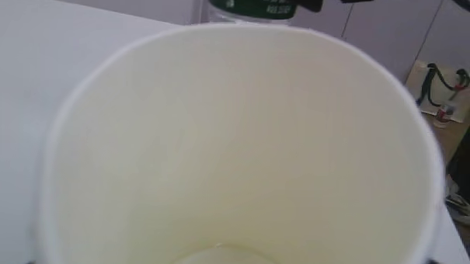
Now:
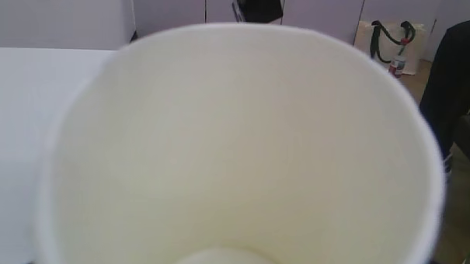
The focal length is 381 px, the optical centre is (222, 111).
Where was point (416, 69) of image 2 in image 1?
[464, 118]
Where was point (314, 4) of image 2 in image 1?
[373, 36]
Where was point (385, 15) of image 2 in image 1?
[442, 59]
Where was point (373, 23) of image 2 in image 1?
[429, 65]
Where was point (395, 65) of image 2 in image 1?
[444, 109]
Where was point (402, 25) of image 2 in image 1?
[458, 72]
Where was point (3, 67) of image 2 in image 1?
[135, 30]
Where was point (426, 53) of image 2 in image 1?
out of view
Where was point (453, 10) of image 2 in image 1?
out of view
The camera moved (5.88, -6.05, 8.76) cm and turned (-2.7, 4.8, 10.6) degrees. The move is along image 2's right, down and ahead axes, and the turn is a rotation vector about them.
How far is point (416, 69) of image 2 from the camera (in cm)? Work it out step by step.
In image 1: (464, 118)
Lens distortion: small
With the camera's turn undone = (464, 118) rotated by (2.7, -4.8, -10.6) degrees = (418, 60)
Shift in y = 60 - 69 = -9 px, too small to triangulate
Depth ≈ 215.0 cm
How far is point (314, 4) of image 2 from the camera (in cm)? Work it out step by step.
In image 1: (373, 36)
Lens distortion: small
With the camera's turn undone = (373, 36) rotated by (2.7, -4.8, -10.6) degrees = (321, -4)
Shift in y = -4 - 4 = -8 px, too small to triangulate
Depth ≈ 192.2 cm
